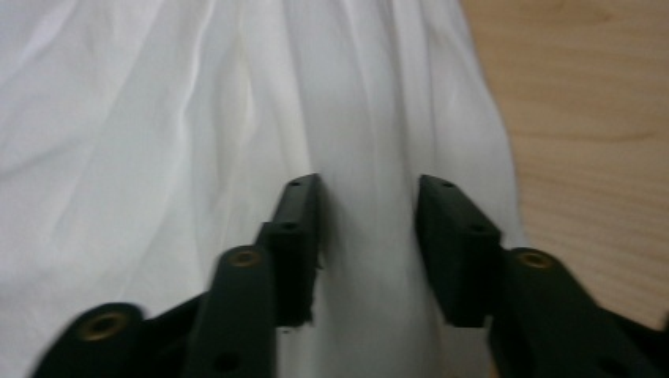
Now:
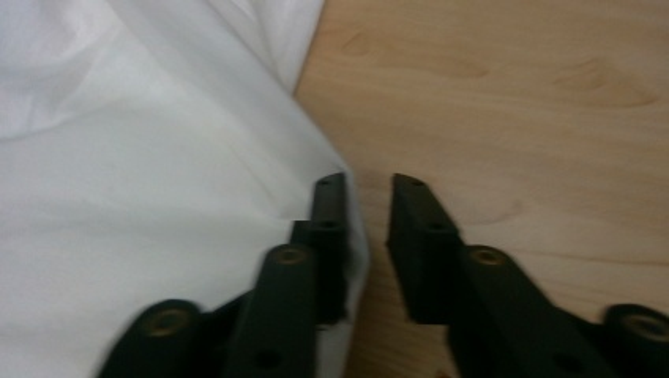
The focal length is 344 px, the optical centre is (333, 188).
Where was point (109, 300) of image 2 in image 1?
[145, 157]
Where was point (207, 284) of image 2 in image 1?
[218, 146]
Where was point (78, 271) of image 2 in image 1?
[125, 139]
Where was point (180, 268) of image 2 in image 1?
[199, 136]
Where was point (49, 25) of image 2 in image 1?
out of view
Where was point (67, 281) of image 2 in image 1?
[116, 145]
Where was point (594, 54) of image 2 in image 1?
out of view
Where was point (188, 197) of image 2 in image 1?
[210, 89]
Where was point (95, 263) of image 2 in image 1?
[137, 133]
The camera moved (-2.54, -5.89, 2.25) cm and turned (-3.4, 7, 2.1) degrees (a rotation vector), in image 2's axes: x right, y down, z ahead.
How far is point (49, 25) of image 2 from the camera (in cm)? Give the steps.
In image 1: out of view, so can't triangulate
Estimated depth ≈ 16.2 cm
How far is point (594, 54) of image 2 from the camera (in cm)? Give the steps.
In image 1: out of view, so can't triangulate
Estimated depth ≈ 15.5 cm
